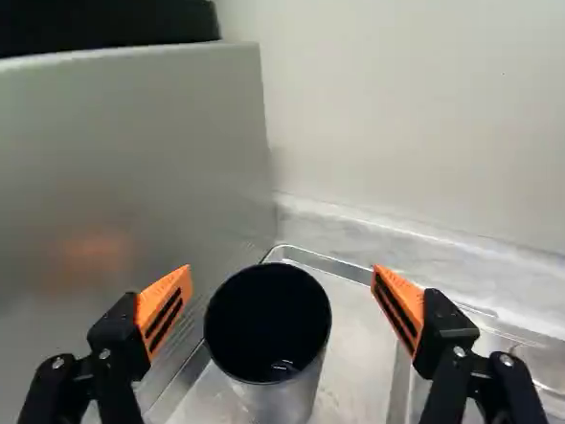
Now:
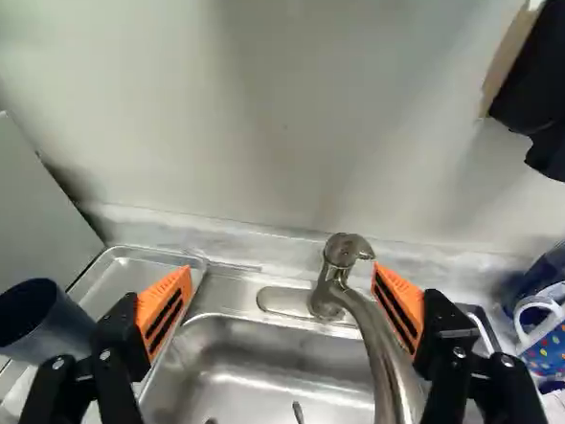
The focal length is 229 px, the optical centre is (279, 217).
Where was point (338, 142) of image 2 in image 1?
out of view
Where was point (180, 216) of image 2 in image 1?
[382, 218]
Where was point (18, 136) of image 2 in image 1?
[259, 81]
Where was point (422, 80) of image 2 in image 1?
out of view
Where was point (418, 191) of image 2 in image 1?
out of view
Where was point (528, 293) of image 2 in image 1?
out of view
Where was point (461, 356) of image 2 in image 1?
on the gripper
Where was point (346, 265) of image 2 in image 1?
out of view
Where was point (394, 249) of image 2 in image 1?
out of view
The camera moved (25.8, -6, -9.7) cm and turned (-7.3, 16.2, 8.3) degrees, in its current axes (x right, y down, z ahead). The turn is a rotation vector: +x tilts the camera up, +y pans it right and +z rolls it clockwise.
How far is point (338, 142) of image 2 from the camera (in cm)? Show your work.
Same point in image 1: out of view, so can't triangulate
Depth by eye: about 32.9 cm
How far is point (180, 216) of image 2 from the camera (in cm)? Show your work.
Same point in image 1: (382, 218)
Lens distortion: small
With the camera's turn undone = (382, 218) rotated by (7.3, -16.2, -8.3) degrees = (309, 180)
Disparity in x = 309 - 180 = 129 px
Pixels from centre = 309 - 279 = 30 px
Depth = (focal length * move right - pixels from centre * move ahead) / disparity = (229 * 25.8 - 30 * (-9.7)) / 129 = (5908.2 - (-291)) / 129 = 6199.2 / 129 = 48.1 cm
